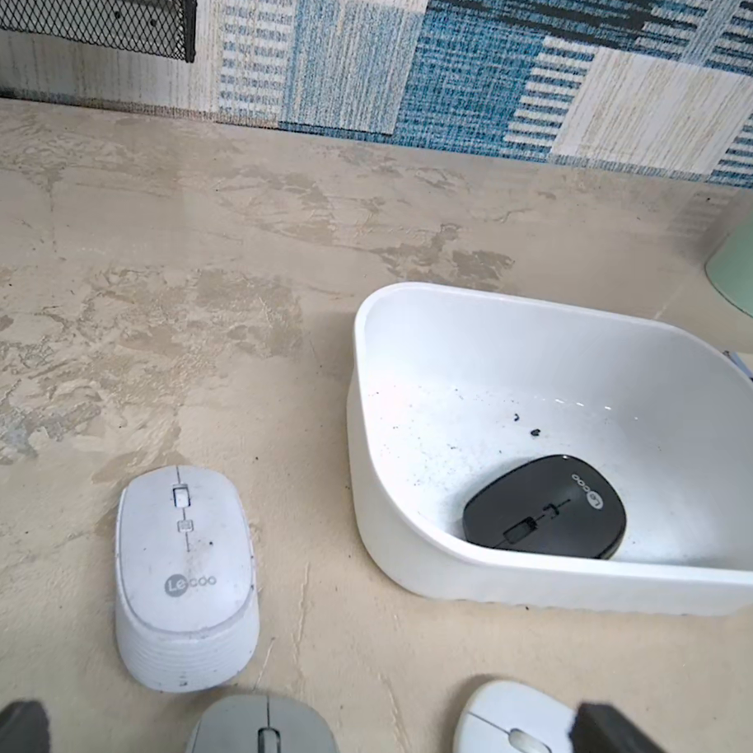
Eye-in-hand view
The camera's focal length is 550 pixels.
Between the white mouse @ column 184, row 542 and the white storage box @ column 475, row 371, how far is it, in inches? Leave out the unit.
8.2
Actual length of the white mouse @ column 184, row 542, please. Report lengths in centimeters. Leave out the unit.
9.3
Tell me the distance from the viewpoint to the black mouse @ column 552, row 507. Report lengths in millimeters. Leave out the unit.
273
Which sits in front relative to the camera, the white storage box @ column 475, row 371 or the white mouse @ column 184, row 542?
white mouse
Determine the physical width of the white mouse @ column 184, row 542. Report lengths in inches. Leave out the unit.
2.1
